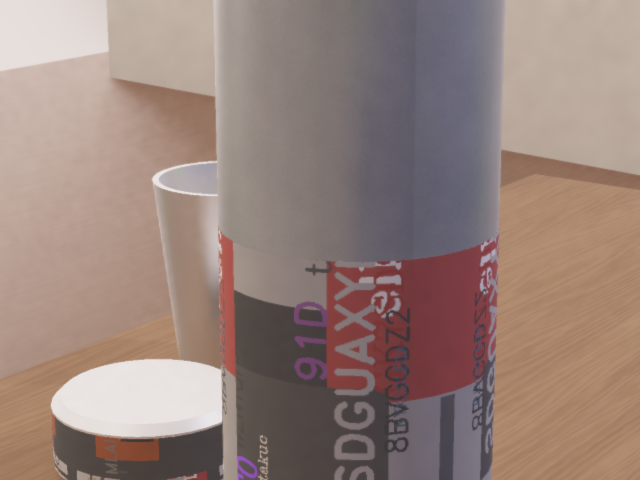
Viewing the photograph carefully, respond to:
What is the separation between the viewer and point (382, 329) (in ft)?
1.477

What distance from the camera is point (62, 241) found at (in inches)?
150.03

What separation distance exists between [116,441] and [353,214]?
237 mm

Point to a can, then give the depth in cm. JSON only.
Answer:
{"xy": [140, 422], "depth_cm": 64.1}

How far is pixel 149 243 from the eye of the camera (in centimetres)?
379.1

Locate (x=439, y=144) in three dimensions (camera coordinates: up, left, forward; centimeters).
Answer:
(2.7, -3.4, 44.1)

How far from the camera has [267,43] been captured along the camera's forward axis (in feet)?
1.431

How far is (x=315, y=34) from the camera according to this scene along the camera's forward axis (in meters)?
0.429

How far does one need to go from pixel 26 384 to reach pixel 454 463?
0.360 meters

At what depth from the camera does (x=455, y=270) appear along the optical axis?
455 millimetres

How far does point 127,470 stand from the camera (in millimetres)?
641

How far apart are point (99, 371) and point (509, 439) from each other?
7.47 inches

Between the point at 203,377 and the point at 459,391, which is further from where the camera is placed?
the point at 203,377

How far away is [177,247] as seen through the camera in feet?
2.500

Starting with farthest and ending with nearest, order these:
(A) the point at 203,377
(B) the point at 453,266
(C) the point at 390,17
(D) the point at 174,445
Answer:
1. (A) the point at 203,377
2. (D) the point at 174,445
3. (B) the point at 453,266
4. (C) the point at 390,17

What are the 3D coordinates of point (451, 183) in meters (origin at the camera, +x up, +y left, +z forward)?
(0.016, -0.038, 0.447)

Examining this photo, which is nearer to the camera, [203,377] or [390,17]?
[390,17]

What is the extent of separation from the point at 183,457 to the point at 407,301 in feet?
0.730
